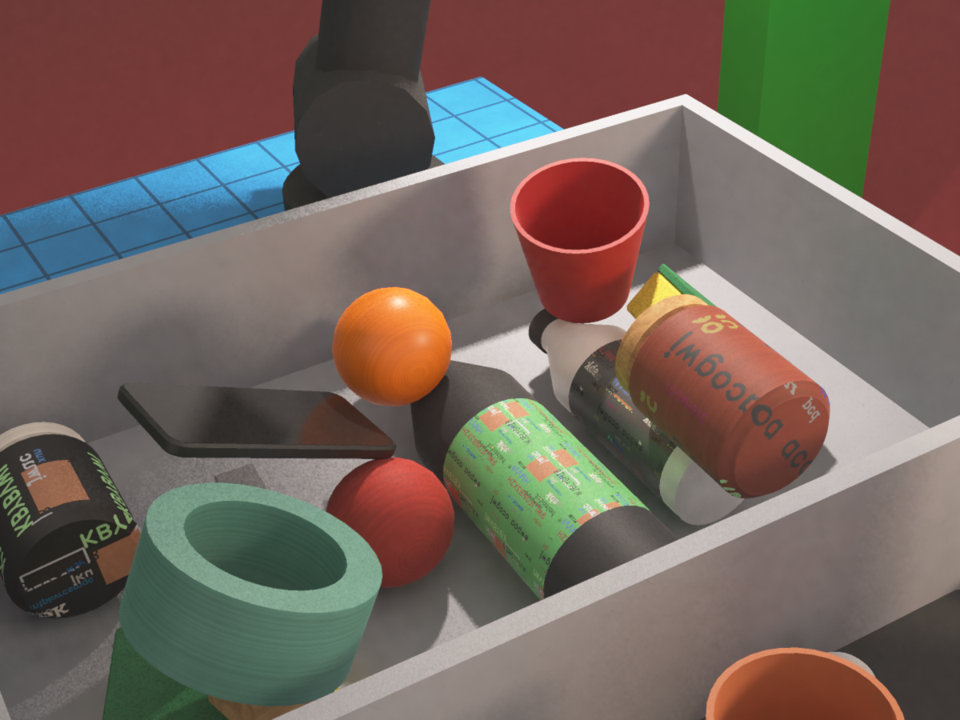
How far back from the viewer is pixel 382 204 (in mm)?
937

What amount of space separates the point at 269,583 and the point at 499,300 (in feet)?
1.309

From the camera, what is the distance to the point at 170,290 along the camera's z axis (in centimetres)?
88.7

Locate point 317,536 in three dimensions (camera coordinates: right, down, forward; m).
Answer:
(-0.077, 0.084, 0.668)

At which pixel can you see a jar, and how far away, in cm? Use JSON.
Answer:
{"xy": [722, 395], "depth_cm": 72.4}

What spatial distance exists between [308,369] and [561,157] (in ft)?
0.762

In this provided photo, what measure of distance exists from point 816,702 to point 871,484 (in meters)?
0.124

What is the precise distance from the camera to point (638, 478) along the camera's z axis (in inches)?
34.16

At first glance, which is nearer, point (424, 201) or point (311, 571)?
point (311, 571)

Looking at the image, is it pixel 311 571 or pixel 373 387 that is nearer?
pixel 311 571

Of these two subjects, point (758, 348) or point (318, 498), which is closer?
point (758, 348)

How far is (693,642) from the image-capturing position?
2.223ft

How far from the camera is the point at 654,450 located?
81.6 cm

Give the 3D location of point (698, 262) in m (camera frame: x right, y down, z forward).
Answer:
(0.167, -0.075, 1.071)

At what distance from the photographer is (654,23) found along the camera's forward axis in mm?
3145

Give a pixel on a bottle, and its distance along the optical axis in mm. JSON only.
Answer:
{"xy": [529, 481], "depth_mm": 759}

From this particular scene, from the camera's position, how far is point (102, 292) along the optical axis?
864mm

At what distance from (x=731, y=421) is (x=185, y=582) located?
288 mm

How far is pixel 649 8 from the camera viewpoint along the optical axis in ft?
10.560
